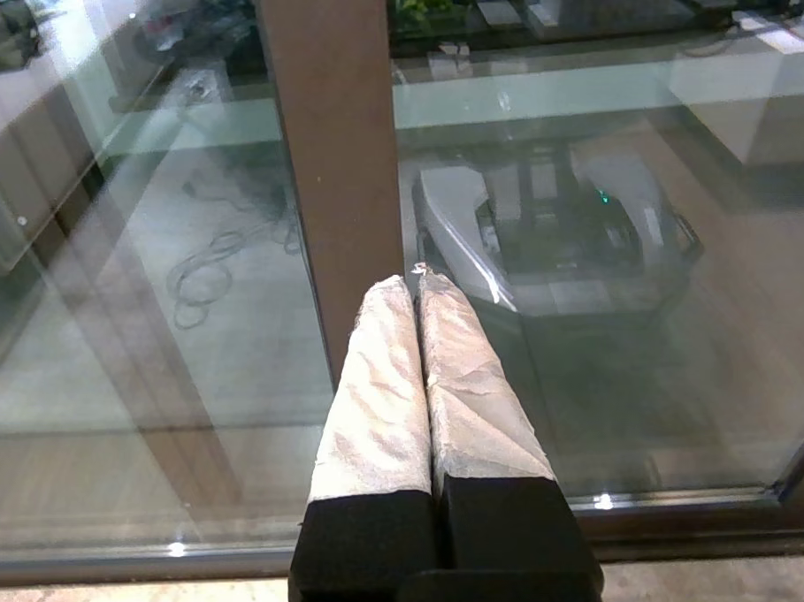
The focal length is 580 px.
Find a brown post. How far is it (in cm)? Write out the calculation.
Pixel: (334, 160)
Edges: (295, 192), (397, 172)
Size in the image = sqrt((397 - 295)^2 + (192 - 172)^2) = 104 px
Physical size ≈ 8.5 cm
Depth = focal length * physical size / size in the image = 580 * 8.5 / 104 = 47.4 cm
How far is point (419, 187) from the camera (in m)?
0.517
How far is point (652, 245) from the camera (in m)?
0.568
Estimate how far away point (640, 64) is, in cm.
44.6
